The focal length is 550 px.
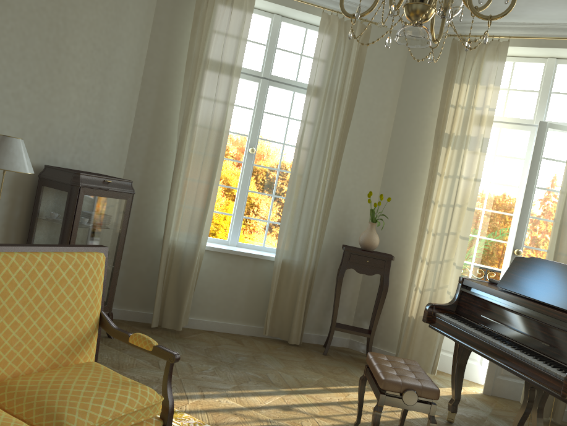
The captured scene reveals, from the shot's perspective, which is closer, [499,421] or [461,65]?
[499,421]

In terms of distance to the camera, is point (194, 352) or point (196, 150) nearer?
point (194, 352)

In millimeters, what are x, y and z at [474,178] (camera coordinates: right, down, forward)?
(1869, -336, 5386)

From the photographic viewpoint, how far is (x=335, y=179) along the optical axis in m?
5.69

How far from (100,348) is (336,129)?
3.05 meters

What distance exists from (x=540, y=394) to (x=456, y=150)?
8.29 feet

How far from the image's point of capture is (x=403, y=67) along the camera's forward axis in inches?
235

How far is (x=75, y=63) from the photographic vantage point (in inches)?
181

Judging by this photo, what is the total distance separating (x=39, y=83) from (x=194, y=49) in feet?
4.87

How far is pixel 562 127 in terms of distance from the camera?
5275 mm

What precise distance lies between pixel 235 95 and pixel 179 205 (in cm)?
121

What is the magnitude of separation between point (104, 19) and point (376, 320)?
12.5 feet

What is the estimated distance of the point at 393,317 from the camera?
5.86 metres

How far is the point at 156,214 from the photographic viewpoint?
17.8ft

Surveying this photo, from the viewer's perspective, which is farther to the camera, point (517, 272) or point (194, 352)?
point (194, 352)

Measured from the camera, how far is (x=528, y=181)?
530 cm

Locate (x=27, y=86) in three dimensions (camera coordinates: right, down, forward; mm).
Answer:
(-2003, -989, 4250)

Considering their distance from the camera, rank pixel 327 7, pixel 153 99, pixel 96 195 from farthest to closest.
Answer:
pixel 327 7, pixel 153 99, pixel 96 195

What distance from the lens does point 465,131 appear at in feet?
17.9

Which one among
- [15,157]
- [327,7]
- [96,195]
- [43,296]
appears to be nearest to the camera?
[43,296]

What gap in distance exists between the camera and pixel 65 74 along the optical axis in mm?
4523

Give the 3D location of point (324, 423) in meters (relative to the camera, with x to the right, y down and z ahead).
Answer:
(0.29, 1.48, 3.89)

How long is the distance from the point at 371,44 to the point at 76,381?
4694 millimetres
